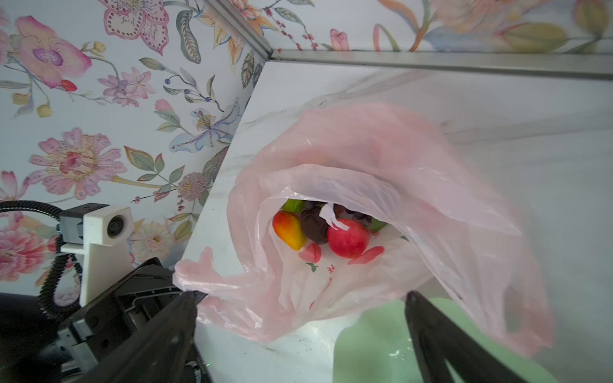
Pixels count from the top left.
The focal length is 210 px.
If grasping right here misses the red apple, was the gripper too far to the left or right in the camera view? Left
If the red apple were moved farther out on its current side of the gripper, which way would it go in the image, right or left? Right
